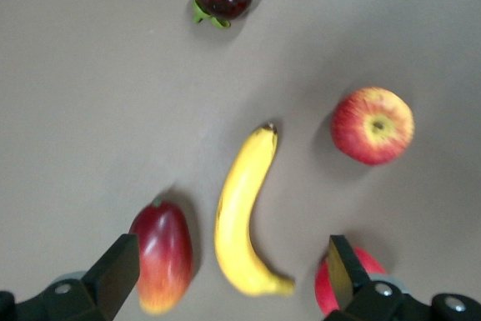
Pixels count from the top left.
[INFO] lateral move to align with the apple near 373,126 (inches; use signs: + is left): -5
[INFO] the banana near 239,211 depth (from camera) (inches): 13
[INFO] Vertical gripper aim correction toward the apple near 373,126 (wrist cam): up
[INFO] remaining end effector advance to the apple near 373,126 (inches): 5
